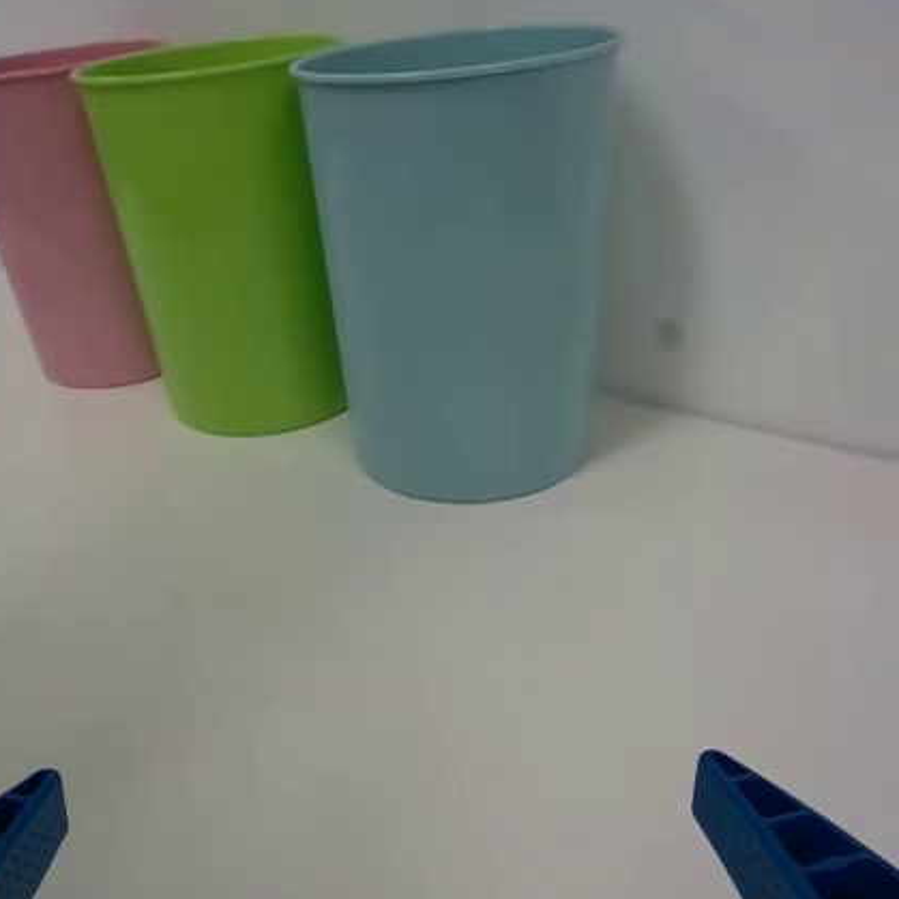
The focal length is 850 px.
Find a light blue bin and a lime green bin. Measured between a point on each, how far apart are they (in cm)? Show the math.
Light blue bin: at (468, 262), depth ~ 40.4 cm
Lime green bin: at (226, 230), depth ~ 49.3 cm
Difference in the image plane ~ 14.1 cm
Depth difference = 49.3 - 40.4 = 8.9 cm
Straight-line distance = sqrt(difference in the image plane**2 + depth difference**2) = sqrt(14.1**2 + 8.9**2) = 16.7 cm
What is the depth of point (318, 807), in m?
0.324
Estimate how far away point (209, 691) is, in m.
0.381
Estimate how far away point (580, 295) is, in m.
0.438
